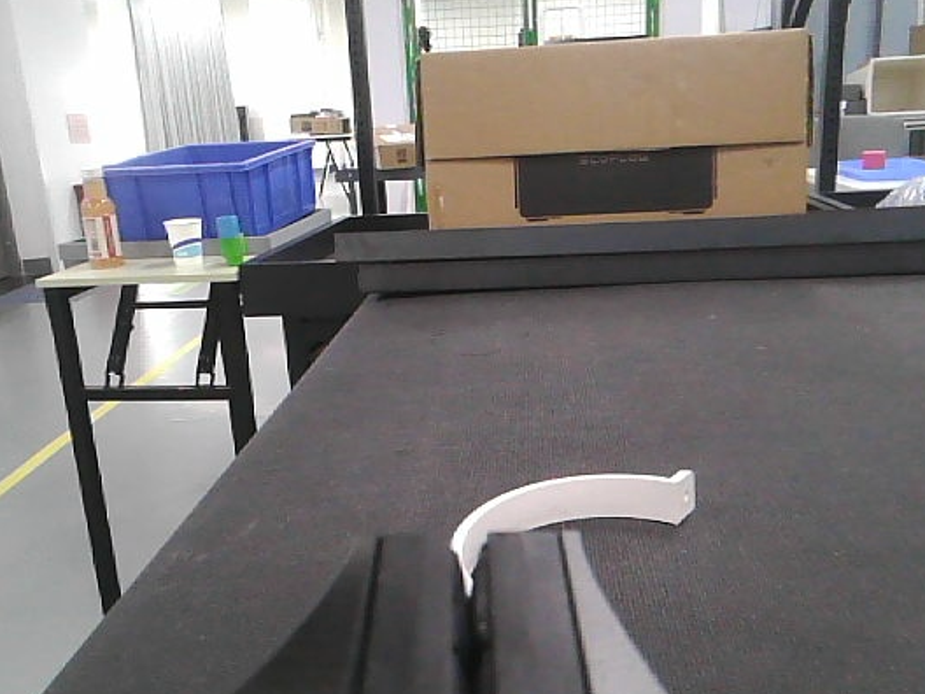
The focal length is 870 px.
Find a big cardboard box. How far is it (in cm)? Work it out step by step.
Position in the image: (673, 127)
Opposite edges: (422, 138), (809, 121)
Span in the image = √((809 - 422)² + (138 - 121)²) = 387 px
Actual span ≈ 47.2 cm
Depth = focal length · actual span / span in the image = 870 · 47.2 / 387 = 106.1 cm
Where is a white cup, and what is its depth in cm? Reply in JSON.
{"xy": [183, 232], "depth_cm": 167.1}
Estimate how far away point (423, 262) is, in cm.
110.9
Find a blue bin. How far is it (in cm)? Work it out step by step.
Position in the image: (256, 181)
Opposite edges: (111, 194), (315, 186)
Span in the image = √((315 - 111)² + (194 - 186)²) = 204 px
Actual span ≈ 45.2 cm
Depth = focal length · actual span / span in the image = 870 · 45.2 / 204 = 192.8 cm
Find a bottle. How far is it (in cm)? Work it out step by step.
Position in the image: (97, 207)
Opposite edges: (93, 171), (106, 267)
Span in the image = √((106 - 93)² + (267 - 171)²) = 97 px
Actual span ≈ 19.6 cm
Depth = focal length · actual span / span in the image = 870 · 19.6 / 97 = 175.8 cm
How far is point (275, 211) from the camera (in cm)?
184.3
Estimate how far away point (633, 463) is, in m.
0.573
